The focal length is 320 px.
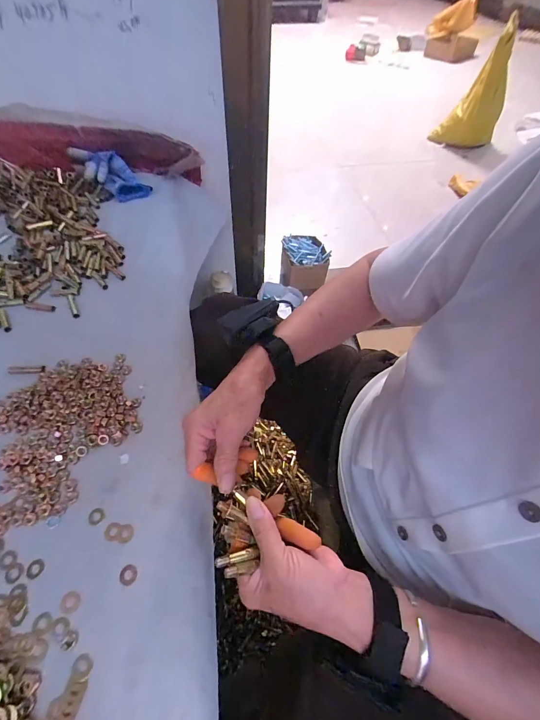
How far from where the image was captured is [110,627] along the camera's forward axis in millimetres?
285

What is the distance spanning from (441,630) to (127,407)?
0.378 m

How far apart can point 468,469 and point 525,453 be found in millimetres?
38

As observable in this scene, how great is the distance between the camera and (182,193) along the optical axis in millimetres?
746

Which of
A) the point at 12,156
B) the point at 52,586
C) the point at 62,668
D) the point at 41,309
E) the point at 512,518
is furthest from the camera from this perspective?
the point at 12,156

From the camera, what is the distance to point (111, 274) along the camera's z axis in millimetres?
525

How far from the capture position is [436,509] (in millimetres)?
267

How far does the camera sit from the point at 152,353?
0.459m

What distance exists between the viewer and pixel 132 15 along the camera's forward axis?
548mm

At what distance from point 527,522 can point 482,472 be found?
0.037 metres

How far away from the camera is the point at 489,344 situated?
0.236 metres

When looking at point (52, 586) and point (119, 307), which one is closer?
point (52, 586)

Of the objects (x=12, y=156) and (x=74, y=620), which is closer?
(x=74, y=620)

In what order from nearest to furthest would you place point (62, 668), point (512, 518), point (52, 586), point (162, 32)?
point (512, 518) < point (62, 668) < point (52, 586) < point (162, 32)

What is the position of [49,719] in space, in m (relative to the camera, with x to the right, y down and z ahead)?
(-0.180, 0.294, 0.249)

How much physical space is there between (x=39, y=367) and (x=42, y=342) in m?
0.042

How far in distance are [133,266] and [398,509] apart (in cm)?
53.5

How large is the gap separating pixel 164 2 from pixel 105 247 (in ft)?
1.283

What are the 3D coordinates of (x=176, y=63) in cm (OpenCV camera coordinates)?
(-17.7, -55.2, 61.1)

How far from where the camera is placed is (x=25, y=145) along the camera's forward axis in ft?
2.157

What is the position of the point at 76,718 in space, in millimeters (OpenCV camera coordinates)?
(-160, 295, 252)

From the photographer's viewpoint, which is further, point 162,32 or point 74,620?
point 162,32

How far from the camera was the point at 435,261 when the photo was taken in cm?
27.3
